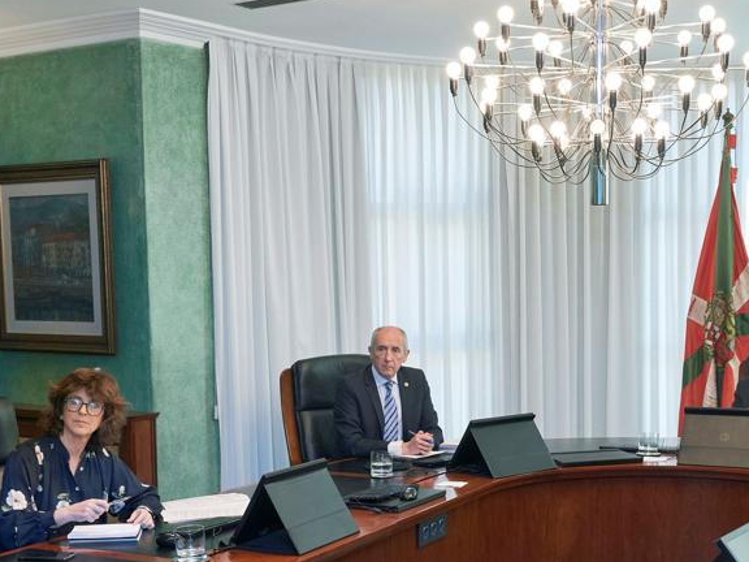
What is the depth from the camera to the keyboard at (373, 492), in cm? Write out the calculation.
Edge pixels: (340, 490), (406, 487)
Actual size parallel to the image plane ≈ 22.8 cm
Apparent size = √((406 − 340)² + (490 − 487)²) = 66 px
Focal length ≈ 1200 px
Depth = focal length × actual size / apparent size = 1200 × 22.8 / 66 = 414.5 cm
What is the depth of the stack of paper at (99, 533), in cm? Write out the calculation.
Edge pixels: (66, 535), (142, 532)
Actual size parallel to the image plane ≈ 22.7 cm
Apparent size = √((142 − 66)² + (535 − 532)²) = 76 px
Depth = focal length × actual size / apparent size = 1200 × 22.7 / 76 = 358.4 cm
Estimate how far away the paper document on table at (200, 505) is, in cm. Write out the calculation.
Edge pixels: (162, 511), (248, 503)
Actual size parallel to the image plane ≈ 28.7 cm
Apparent size = √((248 − 162)² + (511 − 503)²) = 86 px
Depth = focal length × actual size / apparent size = 1200 × 28.7 / 86 = 400.5 cm
